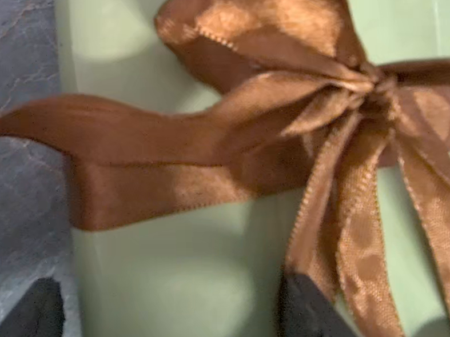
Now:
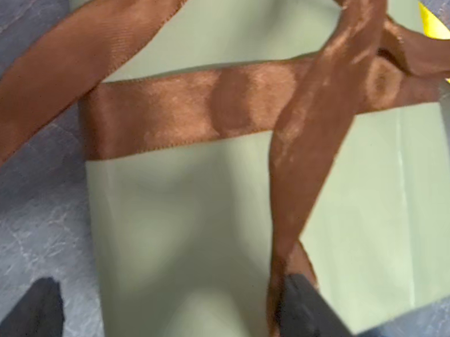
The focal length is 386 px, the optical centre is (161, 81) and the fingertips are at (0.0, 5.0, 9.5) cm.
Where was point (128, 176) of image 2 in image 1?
[122, 247]
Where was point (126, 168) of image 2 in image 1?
[120, 238]
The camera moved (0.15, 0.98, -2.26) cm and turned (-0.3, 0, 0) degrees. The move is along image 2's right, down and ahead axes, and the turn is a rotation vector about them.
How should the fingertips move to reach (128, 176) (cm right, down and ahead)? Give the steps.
Same point in image 1: (122, 247)
Lens distortion: small
Without the rotation = (122, 247) rotated by (0.3, 0, 0) degrees = (122, 245)
Shift in y = 245 - 176 = 69 px
Pixels from centre = 245 - 81 = 164 px
Depth = (focal length × move down - pixels from centre × move ahead) / shift = (386 × 0.98 - 164 × (-2.26)) / 69 = (378.28 - (-370.64)) / 69 = 748.92 / 69 = 10.9 cm
Right of the camera ≈ -0.9 cm
Down from the camera ≈ 2.5 cm
From the fingertips = (right, down, depth) - fingertips = (-0.9, 2.5, 10.9) - (0.0, 5.0, 9.5) = (-0.9, -2.5, 1.4) cm
Is that point where the fingertips would close? no
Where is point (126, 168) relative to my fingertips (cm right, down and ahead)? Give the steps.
Same point in image 1: (120, 238)
Lens distortion: small
Without the rotation = (120, 238) rotated by (0.3, 0, 0) degrees = (120, 236)
Shift in y = 236 - 168 = 68 px
Pixels from centre = 236 - 81 = 155 px
Depth = (focal length × move down - pixels from centre × move ahead) / shift = (386 × 0.98 - 155 × (-2.26)) / 68 = (378.28 - (-350.3)) / 68 = 728.58 / 68 = 10.7 cm
Right of the camera ≈ -1.0 cm
Down from the camera ≈ 2.2 cm
From the fingertips = (right, down, depth) - fingertips = (-1.0, 2.2, 10.7) - (0.0, 5.0, 9.5) = (-1.0, -2.8, 1.2) cm
Is that point where the fingertips would close? no
